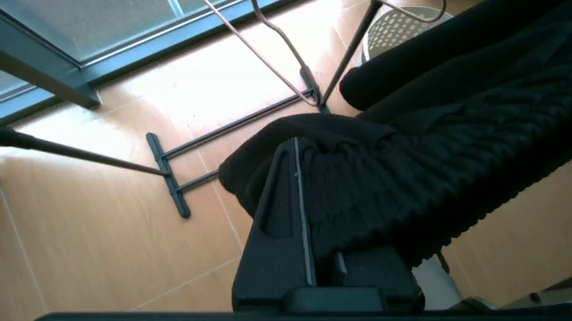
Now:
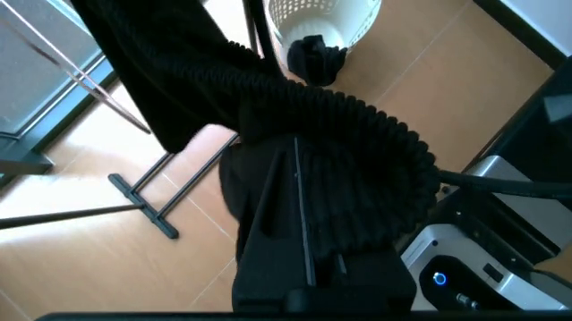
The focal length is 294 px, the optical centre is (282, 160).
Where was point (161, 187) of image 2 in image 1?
[191, 163]
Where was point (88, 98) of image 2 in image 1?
[161, 53]
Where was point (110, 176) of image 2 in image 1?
[148, 135]
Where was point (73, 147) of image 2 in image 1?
[127, 94]
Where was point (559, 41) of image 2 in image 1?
out of view
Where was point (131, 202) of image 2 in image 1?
[157, 167]
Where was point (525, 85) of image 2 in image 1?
out of view
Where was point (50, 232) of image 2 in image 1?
[72, 166]
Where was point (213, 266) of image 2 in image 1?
[211, 258]
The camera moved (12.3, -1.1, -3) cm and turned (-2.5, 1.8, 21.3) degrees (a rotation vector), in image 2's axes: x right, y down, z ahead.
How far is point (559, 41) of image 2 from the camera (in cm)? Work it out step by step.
Match in image 1: out of view, so can't triangulate
Depth ≈ 128.5 cm
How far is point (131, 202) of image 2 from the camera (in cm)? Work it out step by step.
Match in image 1: (157, 167)
Lens distortion: small
Corrected for the turn = (157, 167) rotated by (2.5, -1.8, -21.3) degrees = (156, 202)
Disparity in x = 156 - 131 = 25 px
Pixels from centre = 156 - 282 = -126 px
Depth = (focal length · move right - pixels from centre · move ahead) / disparity = (294 · 12.3 - (-126) · (-3)) / 25 = (3616.2 - 378) / 25 = 3238.2 / 25 = 129.5 cm
